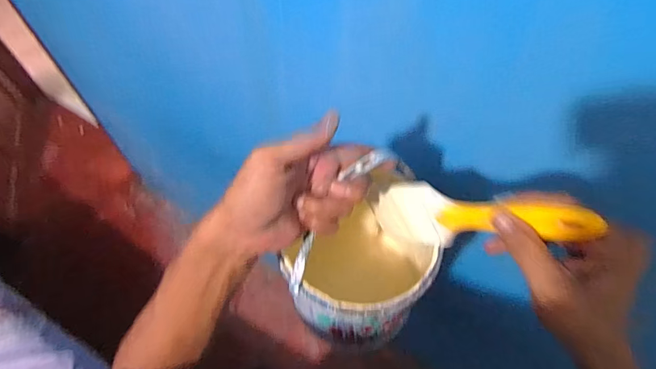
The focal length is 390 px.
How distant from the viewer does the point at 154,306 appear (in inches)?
13.98

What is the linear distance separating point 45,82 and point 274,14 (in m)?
2.103

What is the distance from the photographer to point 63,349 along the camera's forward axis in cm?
83.6

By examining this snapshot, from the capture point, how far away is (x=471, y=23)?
445mm

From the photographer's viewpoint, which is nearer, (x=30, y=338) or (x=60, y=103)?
(x=30, y=338)

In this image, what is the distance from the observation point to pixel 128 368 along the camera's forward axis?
0.366 metres

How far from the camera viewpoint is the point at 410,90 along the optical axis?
50.8cm

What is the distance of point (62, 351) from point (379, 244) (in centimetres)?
73.0

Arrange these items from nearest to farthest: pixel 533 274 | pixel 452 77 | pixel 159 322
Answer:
pixel 533 274 < pixel 159 322 < pixel 452 77

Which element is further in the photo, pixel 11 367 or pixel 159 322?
pixel 11 367

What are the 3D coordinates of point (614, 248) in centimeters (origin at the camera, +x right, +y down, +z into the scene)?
(18.2, 4.1, 24.9)

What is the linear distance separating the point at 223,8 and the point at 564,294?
0.556m

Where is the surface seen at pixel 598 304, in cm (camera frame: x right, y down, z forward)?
(17.6, 7.8, 25.5)

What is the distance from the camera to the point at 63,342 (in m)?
0.844

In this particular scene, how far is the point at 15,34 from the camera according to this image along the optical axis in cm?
189.3

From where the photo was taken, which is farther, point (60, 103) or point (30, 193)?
point (60, 103)

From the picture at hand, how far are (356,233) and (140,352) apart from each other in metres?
0.352

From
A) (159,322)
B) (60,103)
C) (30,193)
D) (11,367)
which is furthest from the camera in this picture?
(60,103)

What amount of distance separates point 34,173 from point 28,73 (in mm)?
654

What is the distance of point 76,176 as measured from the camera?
1.765 m

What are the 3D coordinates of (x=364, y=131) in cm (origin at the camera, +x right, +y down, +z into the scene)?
(5.4, -7.8, 57.7)

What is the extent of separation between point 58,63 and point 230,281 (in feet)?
4.018

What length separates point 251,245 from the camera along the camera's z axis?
1.032ft
